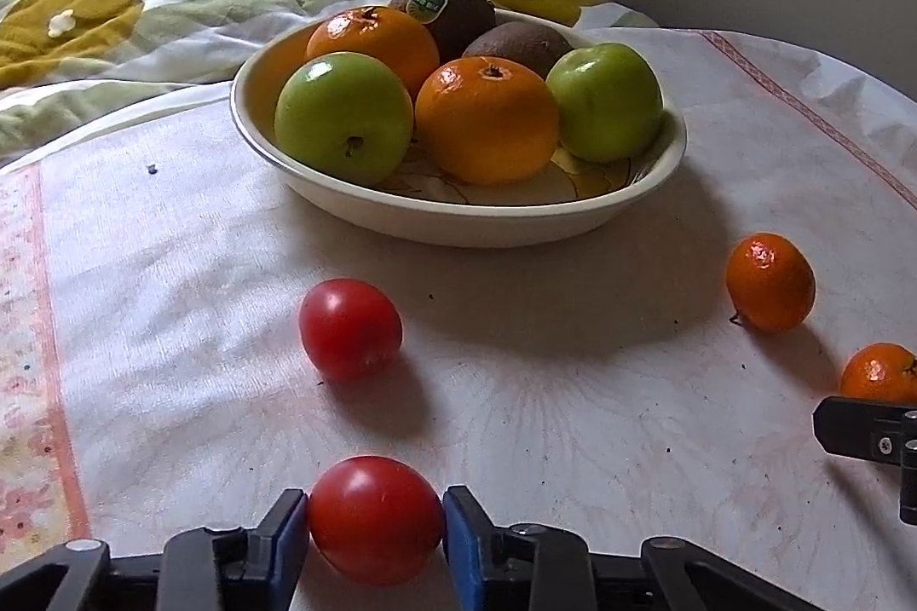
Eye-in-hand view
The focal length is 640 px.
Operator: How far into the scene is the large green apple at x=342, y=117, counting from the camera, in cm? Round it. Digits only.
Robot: 21
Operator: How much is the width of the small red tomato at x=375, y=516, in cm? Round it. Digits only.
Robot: 3
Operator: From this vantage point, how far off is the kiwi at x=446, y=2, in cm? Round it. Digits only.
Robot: 27
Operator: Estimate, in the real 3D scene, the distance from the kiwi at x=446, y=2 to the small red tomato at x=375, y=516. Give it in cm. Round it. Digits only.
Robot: 25
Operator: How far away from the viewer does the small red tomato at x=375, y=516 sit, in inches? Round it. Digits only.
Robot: 5
